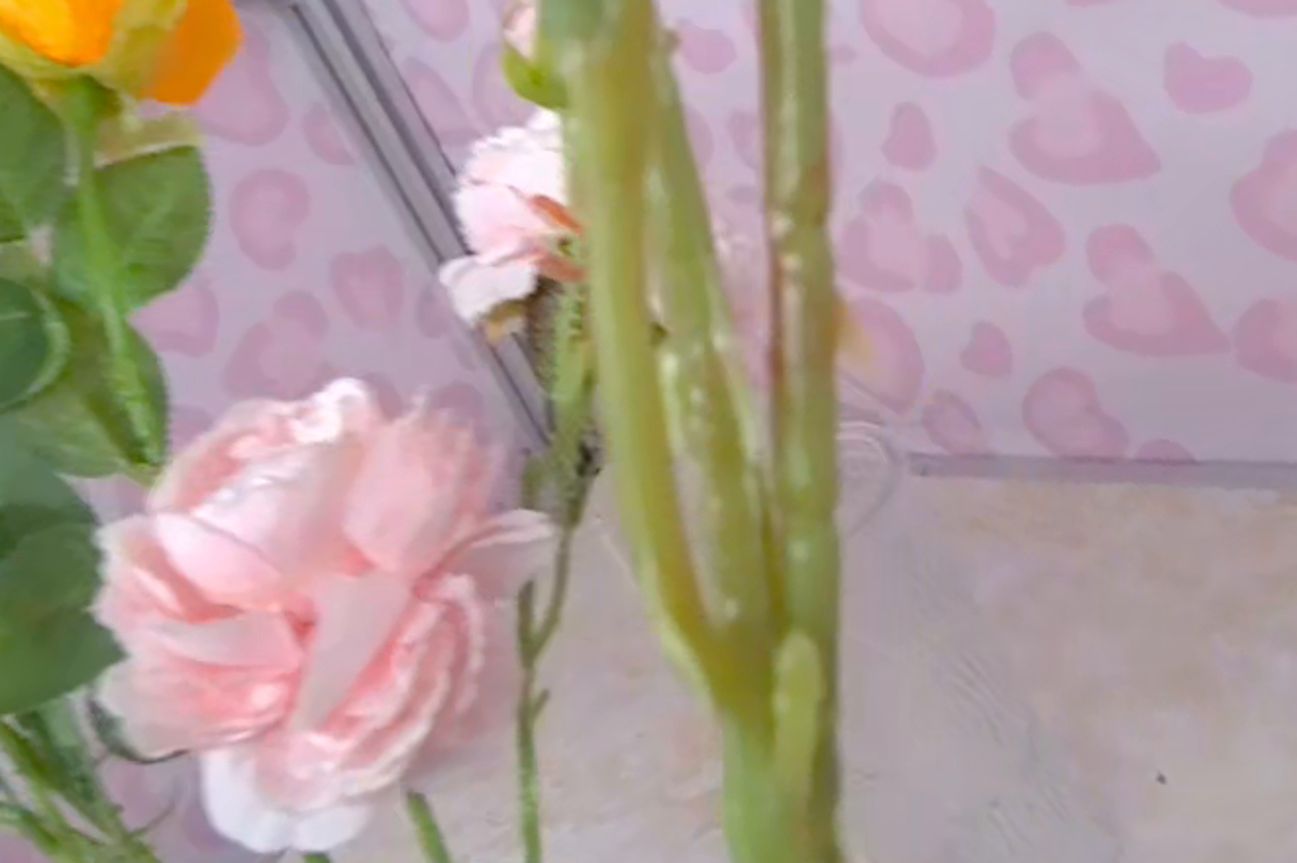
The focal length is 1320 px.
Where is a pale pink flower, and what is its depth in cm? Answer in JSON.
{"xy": [320, 569], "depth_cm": 21.7}
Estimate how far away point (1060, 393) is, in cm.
71.1
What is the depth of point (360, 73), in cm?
84.4
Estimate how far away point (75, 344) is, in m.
0.293
